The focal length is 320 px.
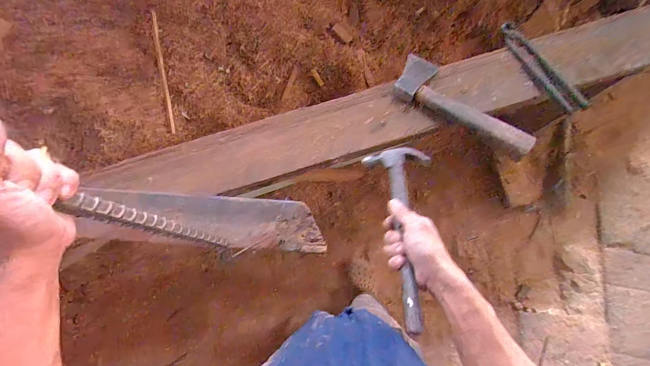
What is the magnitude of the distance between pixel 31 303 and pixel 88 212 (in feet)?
0.27

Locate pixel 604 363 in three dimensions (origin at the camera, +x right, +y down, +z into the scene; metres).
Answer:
(0.994, 0.641, 1.135)

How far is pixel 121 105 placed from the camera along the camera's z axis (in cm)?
96.7

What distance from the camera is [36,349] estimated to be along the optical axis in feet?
0.79

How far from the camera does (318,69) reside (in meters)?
1.02

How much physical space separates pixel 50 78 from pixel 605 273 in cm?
201.2

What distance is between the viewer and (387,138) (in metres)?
0.67

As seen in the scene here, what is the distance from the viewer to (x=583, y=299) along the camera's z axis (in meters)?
1.22

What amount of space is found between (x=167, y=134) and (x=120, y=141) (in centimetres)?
13.0

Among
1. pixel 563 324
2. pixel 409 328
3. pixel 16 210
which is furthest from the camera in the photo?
pixel 563 324

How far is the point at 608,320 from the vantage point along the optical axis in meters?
1.21

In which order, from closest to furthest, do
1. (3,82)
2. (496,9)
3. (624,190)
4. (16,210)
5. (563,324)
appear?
(16,210)
(496,9)
(3,82)
(563,324)
(624,190)

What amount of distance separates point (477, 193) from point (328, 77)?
780 mm

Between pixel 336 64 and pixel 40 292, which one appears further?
pixel 336 64

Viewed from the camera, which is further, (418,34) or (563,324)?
(563,324)

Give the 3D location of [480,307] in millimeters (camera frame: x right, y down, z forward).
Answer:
(185, 148, 380)

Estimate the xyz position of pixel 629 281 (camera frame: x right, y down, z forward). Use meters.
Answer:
(1.159, 0.375, 1.216)

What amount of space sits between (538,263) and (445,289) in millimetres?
1087

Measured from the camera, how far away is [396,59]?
3.465 ft

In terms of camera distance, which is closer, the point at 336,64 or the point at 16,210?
the point at 16,210

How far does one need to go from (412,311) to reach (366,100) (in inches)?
17.17

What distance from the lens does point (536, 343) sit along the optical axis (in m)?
1.20

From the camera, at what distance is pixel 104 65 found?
976 millimetres
